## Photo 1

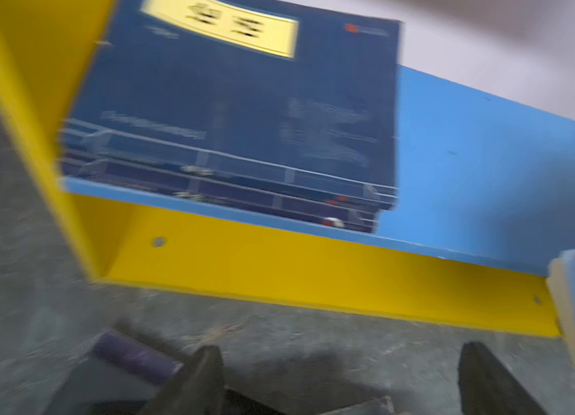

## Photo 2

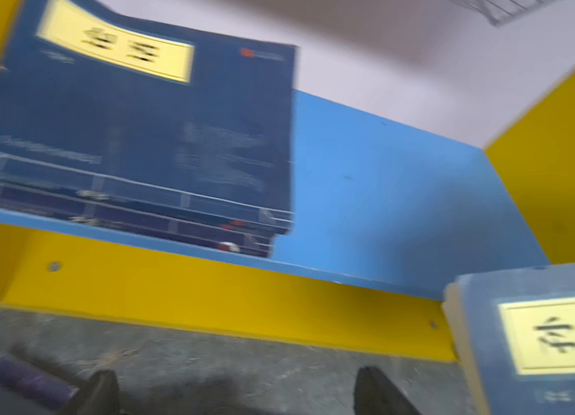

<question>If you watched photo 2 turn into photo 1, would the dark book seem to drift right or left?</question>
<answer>right</answer>
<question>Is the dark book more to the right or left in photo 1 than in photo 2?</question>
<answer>right</answer>
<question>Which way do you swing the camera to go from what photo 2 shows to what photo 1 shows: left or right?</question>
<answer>left</answer>
